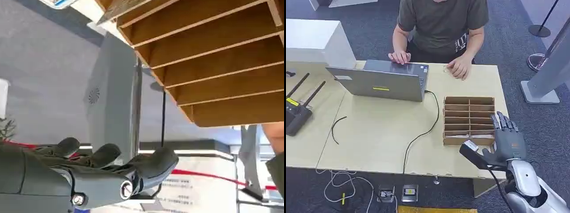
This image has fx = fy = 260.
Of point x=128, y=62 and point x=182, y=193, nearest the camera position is point x=128, y=62.
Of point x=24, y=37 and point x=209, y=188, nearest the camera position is point x=24, y=37.
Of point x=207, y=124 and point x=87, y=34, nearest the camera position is point x=207, y=124.
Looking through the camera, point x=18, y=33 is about 1.8 m away.
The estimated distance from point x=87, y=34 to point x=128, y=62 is 0.5 m.
